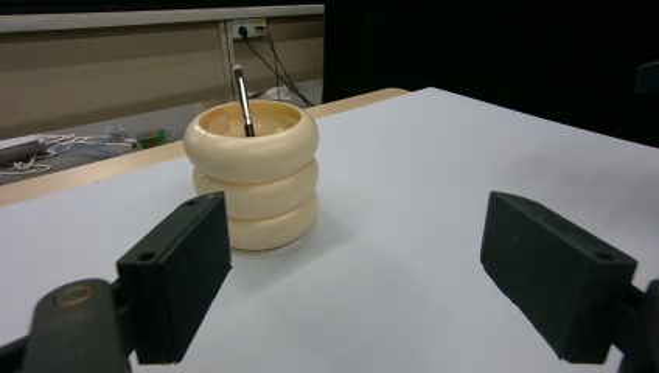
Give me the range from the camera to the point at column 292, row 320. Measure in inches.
I'd estimate 8.6in.
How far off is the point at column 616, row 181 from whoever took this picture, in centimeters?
Around 38.3cm.
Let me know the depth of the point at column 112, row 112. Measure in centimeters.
Looks like 137.3cm.
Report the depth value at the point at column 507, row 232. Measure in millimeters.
The point at column 507, row 232 sits about 90mm away.
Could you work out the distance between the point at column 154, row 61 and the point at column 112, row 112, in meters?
Around 0.272m.
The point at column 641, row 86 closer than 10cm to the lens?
No.
